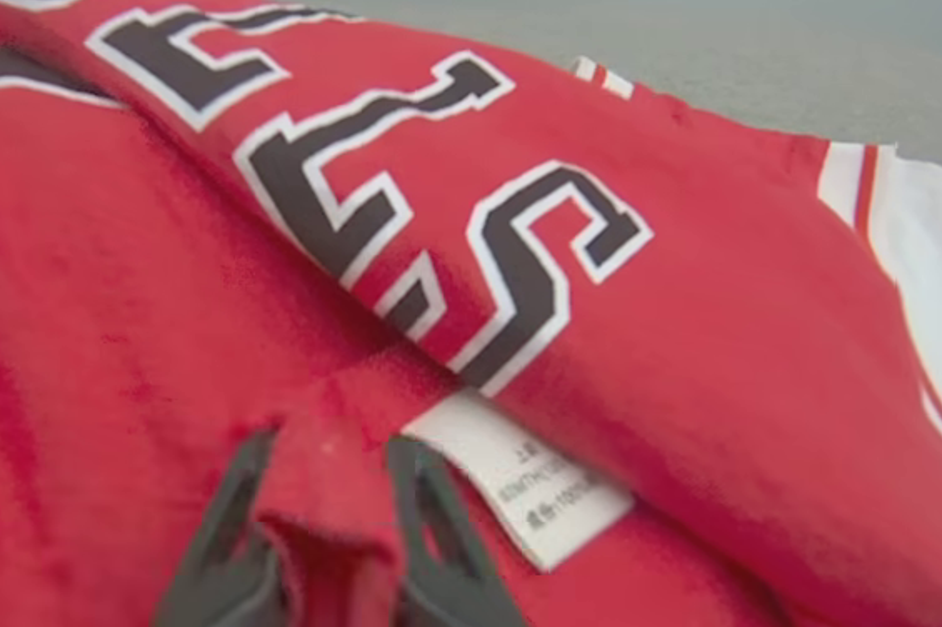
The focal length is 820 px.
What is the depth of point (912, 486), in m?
0.114
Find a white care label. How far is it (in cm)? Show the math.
Location: (557, 506)
Edge pixels: (452, 396), (591, 539)
Apparent size = √((591 − 452)² + (539 − 396)²) = 199 px
Actual size ≈ 2.8 cm
Depth = focal length × actual size / apparent size = 820 × 2.8 / 199 = 11.5 cm
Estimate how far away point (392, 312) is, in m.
0.120
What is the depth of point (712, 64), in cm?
28.7
